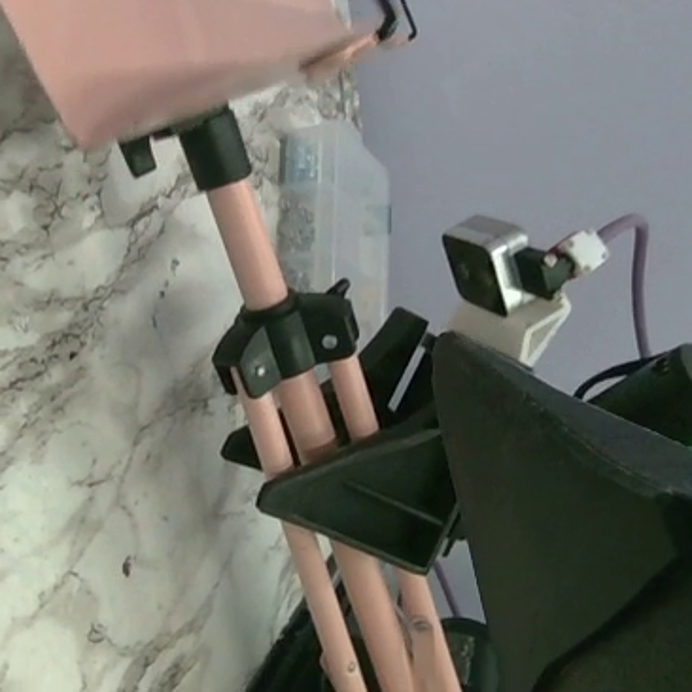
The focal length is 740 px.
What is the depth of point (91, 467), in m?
0.341
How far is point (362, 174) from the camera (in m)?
0.592
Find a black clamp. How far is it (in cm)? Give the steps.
Position in the image: (273, 345)
Edges: (217, 368), (351, 308)
Size in the image = √((351 - 217)² + (368 - 308)²) = 147 px
True size ≈ 6.1 cm
Depth = focal length · true size / size in the image = 740 · 6.1 / 147 = 30.7 cm
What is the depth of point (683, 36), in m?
0.625
